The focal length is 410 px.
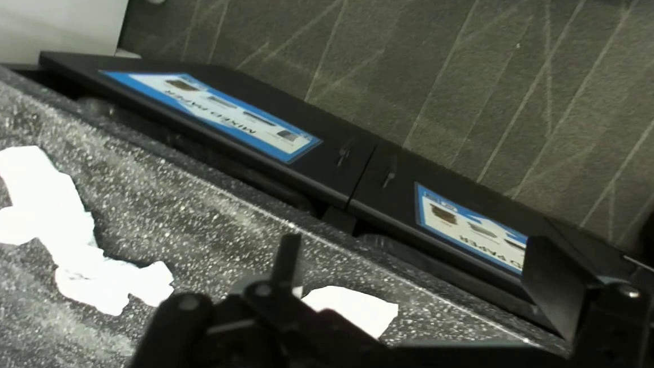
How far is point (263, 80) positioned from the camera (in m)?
1.218

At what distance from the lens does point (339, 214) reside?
51.8cm

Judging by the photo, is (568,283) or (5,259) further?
(5,259)

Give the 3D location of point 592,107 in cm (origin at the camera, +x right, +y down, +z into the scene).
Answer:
(68.9, -19.9, 106.8)

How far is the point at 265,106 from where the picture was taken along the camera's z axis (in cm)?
82.9

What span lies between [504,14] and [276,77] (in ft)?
2.073

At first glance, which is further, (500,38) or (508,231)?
(500,38)

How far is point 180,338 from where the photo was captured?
95 mm

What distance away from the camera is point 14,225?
0.407 meters

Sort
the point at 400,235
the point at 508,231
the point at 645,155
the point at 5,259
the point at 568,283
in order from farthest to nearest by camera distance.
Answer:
1. the point at 645,155
2. the point at 508,231
3. the point at 400,235
4. the point at 5,259
5. the point at 568,283

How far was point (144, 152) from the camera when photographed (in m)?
0.364

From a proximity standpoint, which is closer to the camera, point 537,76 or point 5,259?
point 5,259

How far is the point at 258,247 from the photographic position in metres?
0.364

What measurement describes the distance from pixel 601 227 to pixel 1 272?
1.296m

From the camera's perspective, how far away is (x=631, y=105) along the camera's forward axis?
1049mm

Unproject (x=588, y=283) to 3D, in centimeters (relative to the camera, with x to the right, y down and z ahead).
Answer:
(7.9, 3.0, 12.3)

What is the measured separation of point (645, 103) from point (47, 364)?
51.94 inches

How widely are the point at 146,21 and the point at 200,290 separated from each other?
1.114m

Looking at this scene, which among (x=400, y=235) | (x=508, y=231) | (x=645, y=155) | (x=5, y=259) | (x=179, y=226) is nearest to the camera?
(x=179, y=226)

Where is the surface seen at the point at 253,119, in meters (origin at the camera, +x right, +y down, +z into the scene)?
(-0.119, -0.105, 0.682)

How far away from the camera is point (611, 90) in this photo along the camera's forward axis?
105.1 cm

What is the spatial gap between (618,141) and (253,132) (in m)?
0.987

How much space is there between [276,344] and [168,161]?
11.74 inches
